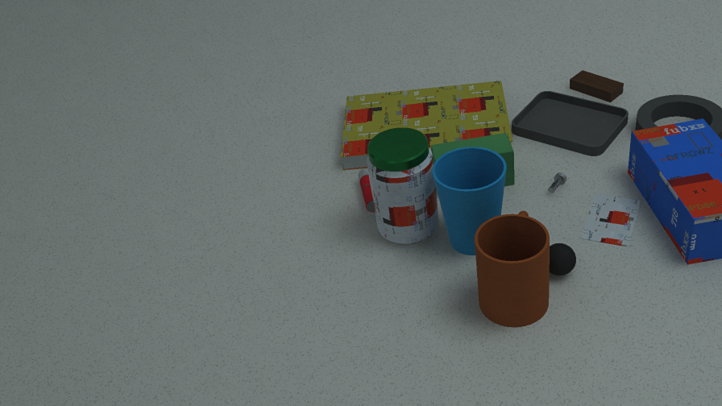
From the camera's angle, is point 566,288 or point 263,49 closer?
point 566,288

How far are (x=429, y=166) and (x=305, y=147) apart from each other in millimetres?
302

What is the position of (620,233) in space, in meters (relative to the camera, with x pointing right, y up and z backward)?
(0.303, -0.035, -0.901)

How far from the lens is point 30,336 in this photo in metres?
0.909

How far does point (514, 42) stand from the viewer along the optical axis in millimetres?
1293

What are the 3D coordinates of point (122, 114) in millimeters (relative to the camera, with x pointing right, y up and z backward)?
(-399, 147, -1292)

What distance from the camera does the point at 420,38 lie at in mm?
1352

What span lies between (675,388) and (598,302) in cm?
12.6

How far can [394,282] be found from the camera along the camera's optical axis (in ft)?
2.929

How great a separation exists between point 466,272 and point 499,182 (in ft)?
0.381

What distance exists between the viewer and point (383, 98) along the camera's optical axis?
1.167 meters

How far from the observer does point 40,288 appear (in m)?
0.974

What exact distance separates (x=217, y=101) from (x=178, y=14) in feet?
1.296

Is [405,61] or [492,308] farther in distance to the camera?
[405,61]

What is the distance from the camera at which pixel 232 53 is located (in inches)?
55.52

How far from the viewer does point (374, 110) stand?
114.5 centimetres

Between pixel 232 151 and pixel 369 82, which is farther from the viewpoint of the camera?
pixel 369 82
